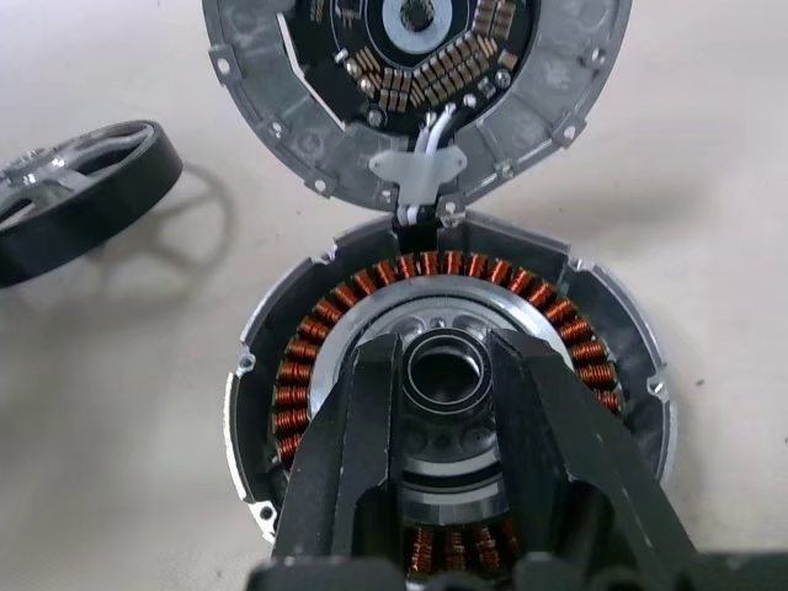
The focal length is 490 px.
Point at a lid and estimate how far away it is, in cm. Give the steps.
Position in the image: (360, 91)
Edge pixels: (237, 105), (591, 105)
Size in the image = 591 - 237 = 354 px
Real size: about 8.4 cm
Distance = focal length * real size / size in the image = 490 * 8.4 / 354 = 11.6 cm
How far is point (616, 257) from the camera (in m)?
0.15
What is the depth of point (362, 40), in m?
0.11
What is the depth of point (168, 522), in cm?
12.3
